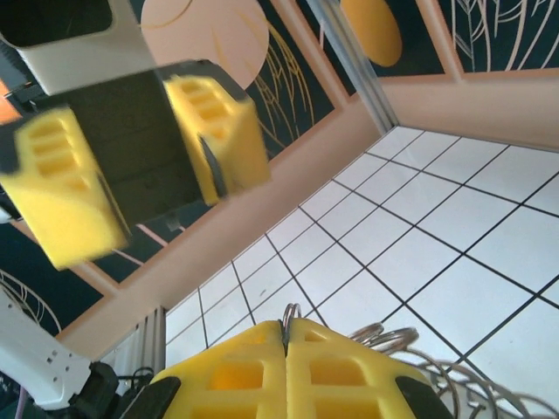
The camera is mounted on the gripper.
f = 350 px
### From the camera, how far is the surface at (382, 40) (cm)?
Approximately 67.7 centimetres.

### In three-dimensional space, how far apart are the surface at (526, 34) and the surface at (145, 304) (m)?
That's roughly 0.876 metres.

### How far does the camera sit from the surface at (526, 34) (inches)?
It's about 16.8 inches away.

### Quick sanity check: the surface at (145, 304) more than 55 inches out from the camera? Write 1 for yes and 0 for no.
0

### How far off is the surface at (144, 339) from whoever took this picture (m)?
Around 0.773 metres.

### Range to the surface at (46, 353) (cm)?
I'd estimate 46.8 centimetres.

